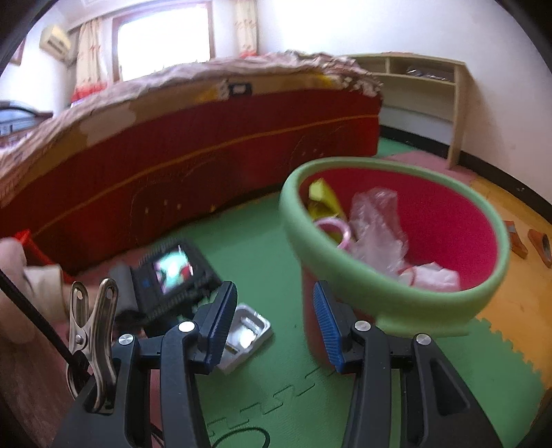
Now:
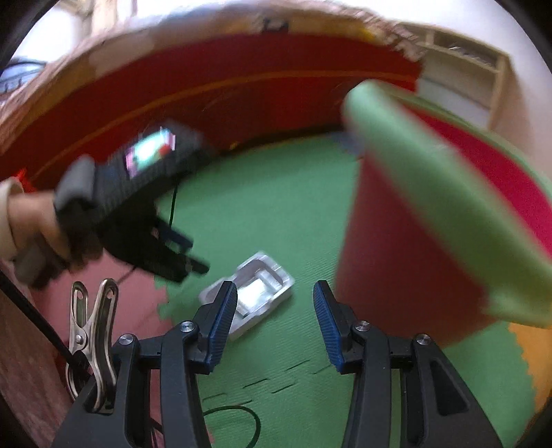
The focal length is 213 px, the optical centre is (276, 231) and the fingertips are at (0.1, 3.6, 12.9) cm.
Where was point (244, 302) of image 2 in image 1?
[233, 342]
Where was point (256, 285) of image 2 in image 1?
[241, 330]
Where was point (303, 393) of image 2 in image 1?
[290, 412]
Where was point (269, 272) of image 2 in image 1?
[251, 319]
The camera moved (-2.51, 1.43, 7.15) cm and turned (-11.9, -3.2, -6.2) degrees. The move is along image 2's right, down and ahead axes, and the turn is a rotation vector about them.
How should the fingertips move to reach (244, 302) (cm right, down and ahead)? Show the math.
In image 1: (233, 342)
Lens distortion: too large to triangulate
Depth: about 28.4 cm
Right of the camera: about -4.5 cm
Down from the camera: about 10.0 cm
Offset = (right, down, depth) - fingertips = (-4.5, 10.0, 28.4) - (0.1, 3.6, 12.9) = (-4.6, 6.4, 15.5) cm
Is that point where the fingertips would close? no
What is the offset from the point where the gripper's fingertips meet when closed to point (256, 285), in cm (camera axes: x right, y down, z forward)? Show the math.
In image 1: (241, 330)
Lens distortion: small
Corrected for the turn = (241, 330) rotated by (11.9, 3.2, 6.2) degrees = (248, 276)
Parallax in y = 276 - 285 = -9 px, too small to triangulate
Depth: about 30.0 cm
Right of the camera: about -2.9 cm
Down from the camera: about 7.8 cm
Offset = (right, down, depth) - fingertips = (-2.9, 7.8, 30.0) - (0.1, 3.6, 12.9) = (-3.0, 4.2, 17.1) cm
Is that point where the fingertips would close? no
